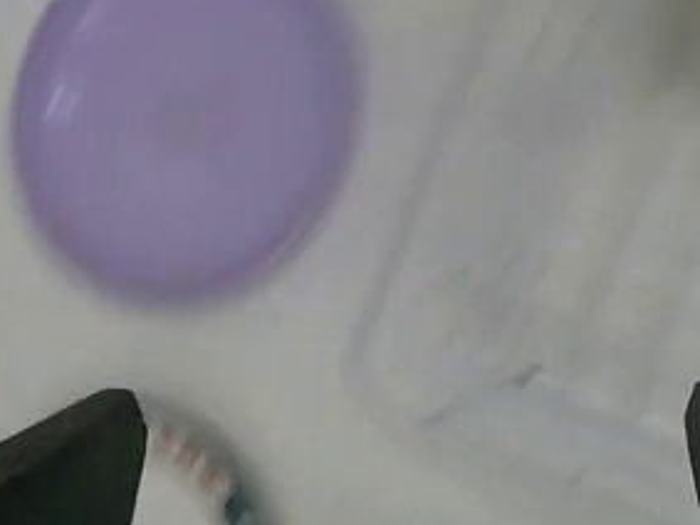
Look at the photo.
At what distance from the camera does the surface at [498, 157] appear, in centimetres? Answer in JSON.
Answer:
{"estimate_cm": 44.1}
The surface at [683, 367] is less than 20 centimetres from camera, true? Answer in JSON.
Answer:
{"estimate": false}
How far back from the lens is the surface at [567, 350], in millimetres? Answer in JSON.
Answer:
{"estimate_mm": 420}
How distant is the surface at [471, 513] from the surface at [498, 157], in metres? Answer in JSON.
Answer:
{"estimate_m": 0.160}
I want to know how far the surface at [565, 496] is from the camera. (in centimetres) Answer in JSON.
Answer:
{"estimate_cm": 41.5}
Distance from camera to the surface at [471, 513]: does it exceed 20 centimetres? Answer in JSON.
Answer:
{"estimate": true}
